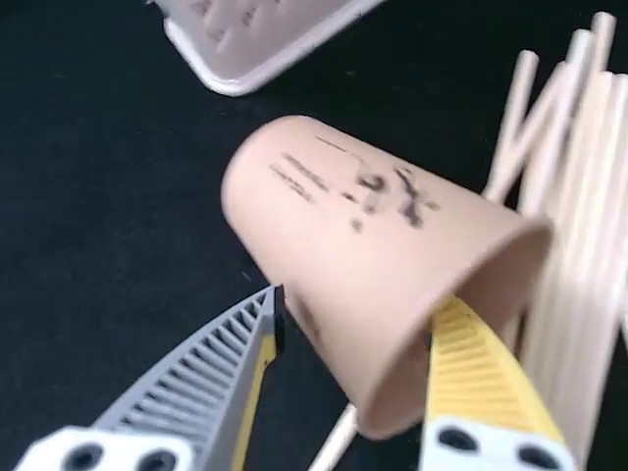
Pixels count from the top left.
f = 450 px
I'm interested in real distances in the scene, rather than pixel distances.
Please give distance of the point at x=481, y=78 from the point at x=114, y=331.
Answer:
19.5 cm
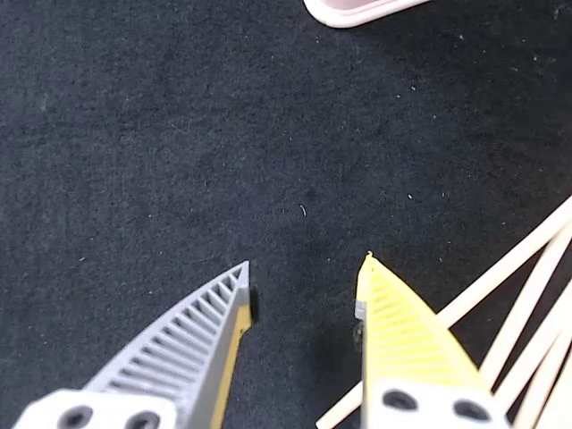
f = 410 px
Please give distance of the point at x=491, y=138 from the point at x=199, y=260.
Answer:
13.0 cm
